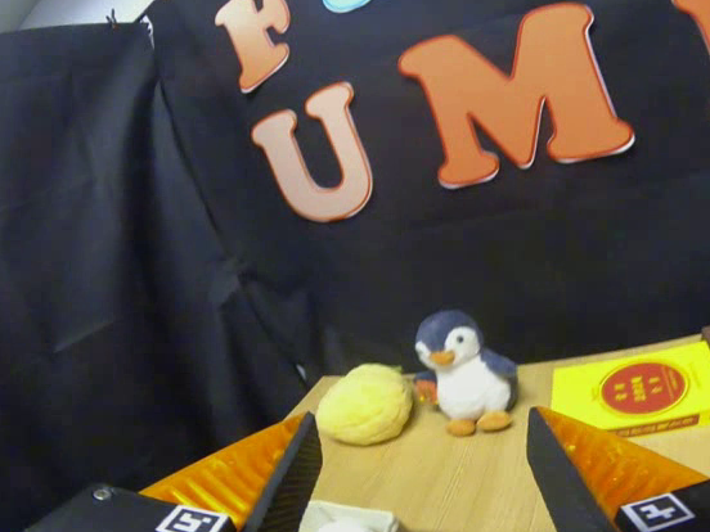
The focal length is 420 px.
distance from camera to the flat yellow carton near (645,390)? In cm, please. 47.9 cm.
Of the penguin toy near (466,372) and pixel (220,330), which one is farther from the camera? Pixel (220,330).
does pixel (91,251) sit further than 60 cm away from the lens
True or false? True.
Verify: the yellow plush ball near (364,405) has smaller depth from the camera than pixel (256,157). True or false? True.
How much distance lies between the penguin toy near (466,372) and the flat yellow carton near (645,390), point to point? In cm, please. 27.5 cm.
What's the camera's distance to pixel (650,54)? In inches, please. 18.9 in.
